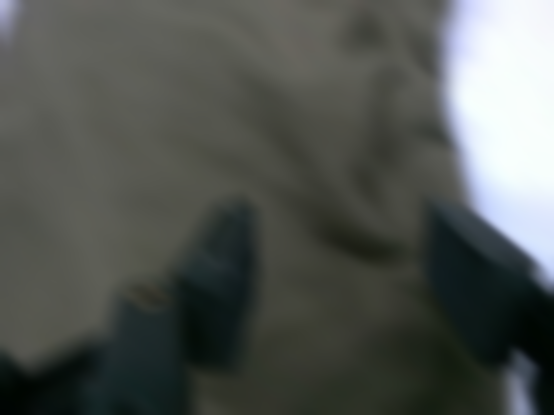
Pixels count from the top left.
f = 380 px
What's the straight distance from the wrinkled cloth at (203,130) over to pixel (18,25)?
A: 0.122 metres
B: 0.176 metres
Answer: A
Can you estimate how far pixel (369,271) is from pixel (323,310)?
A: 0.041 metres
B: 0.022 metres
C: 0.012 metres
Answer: B
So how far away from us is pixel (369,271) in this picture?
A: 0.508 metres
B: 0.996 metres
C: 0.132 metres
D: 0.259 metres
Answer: C
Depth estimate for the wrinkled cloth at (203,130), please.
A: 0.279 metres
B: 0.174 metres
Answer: B
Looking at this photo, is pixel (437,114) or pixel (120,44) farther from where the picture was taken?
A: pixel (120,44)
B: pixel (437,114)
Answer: A
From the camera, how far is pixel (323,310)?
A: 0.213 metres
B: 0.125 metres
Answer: B
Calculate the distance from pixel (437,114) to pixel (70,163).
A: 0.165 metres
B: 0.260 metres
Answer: A
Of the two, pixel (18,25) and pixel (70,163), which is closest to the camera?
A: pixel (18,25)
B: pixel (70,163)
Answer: B
